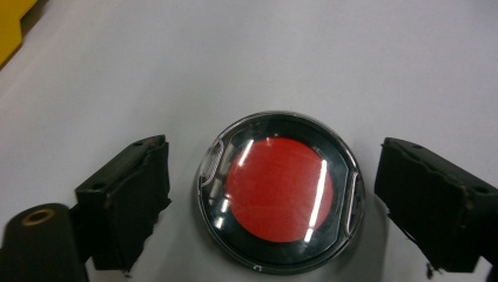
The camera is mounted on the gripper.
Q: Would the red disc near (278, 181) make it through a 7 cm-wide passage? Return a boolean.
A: True
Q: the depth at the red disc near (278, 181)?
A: 3.8 in.
